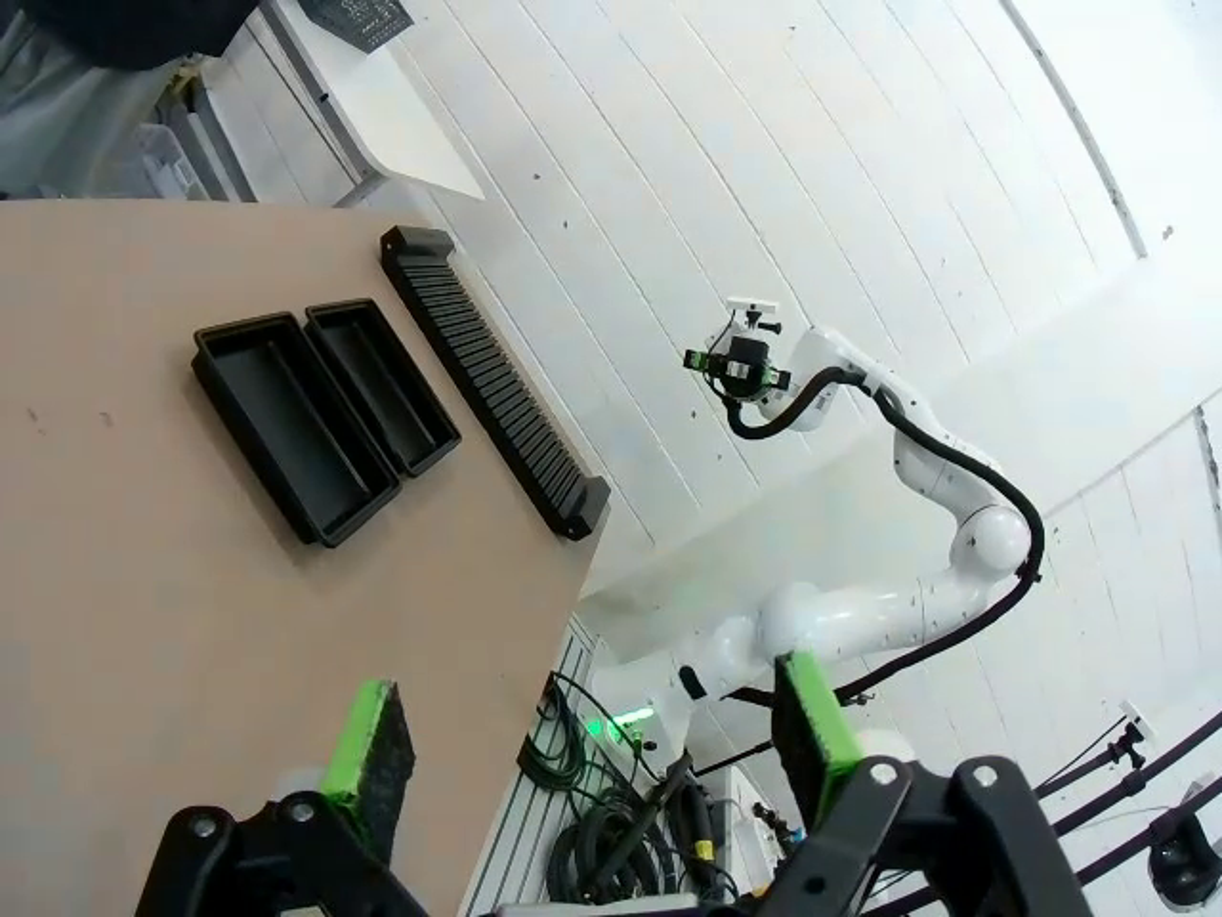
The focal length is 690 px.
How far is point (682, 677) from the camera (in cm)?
99.2
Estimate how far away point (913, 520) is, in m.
1.893
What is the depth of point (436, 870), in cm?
41.2
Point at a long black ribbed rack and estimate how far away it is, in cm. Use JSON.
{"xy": [569, 501], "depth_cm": 92.7}
